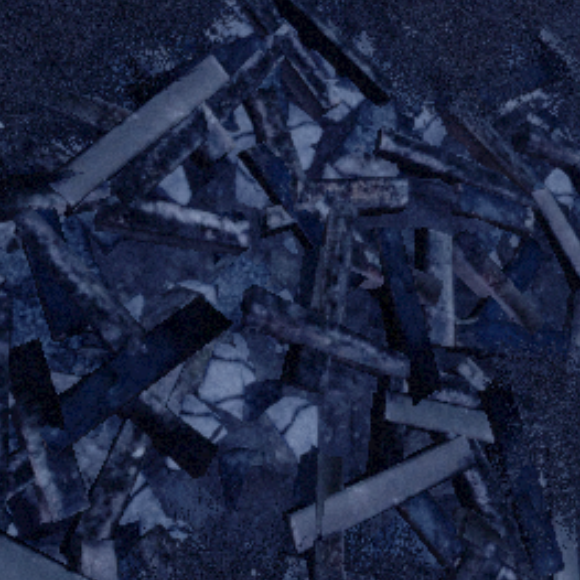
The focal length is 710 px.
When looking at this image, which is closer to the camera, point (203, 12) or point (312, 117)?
point (203, 12)

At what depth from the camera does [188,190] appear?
173 inches

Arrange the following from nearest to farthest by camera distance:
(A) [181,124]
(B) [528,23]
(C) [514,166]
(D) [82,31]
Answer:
(D) [82,31] → (A) [181,124] → (C) [514,166] → (B) [528,23]

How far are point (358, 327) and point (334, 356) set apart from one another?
1.29 ft

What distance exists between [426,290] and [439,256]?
0.29 metres

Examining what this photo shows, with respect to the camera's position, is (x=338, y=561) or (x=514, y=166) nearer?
(x=338, y=561)

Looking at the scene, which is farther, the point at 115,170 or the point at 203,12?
the point at 203,12

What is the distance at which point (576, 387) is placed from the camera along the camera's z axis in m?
5.15

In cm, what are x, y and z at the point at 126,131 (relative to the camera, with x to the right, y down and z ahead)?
(-98, -96, 412)

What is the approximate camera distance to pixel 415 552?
4.46 metres

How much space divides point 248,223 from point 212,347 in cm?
79

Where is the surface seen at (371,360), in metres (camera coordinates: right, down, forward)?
(0.50, 0.42, 4.46)

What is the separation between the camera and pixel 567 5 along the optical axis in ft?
20.9

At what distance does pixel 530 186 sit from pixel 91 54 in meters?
3.40

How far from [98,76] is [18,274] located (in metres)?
1.36

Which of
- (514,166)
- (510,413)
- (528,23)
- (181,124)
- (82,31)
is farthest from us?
(528,23)

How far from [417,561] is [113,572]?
1.84 meters

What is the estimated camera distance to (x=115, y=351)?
380cm

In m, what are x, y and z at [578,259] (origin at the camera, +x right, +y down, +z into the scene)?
(2.24, -0.26, 5.57)

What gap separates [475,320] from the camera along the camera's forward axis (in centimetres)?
499

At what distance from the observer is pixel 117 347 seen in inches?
150

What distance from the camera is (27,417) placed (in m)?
3.53

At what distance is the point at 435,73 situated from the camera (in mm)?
5454
